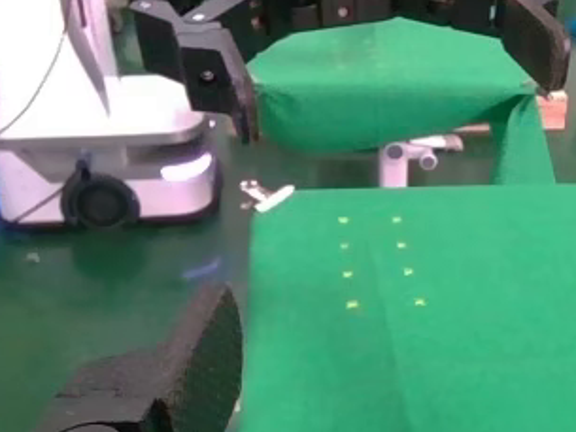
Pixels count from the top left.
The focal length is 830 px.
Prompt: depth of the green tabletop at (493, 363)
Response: 78.8 cm or so.

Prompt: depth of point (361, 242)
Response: 100.0 cm or so.

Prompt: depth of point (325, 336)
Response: 85.6 cm or so.

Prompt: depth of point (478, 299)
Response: 87.9 cm or so.

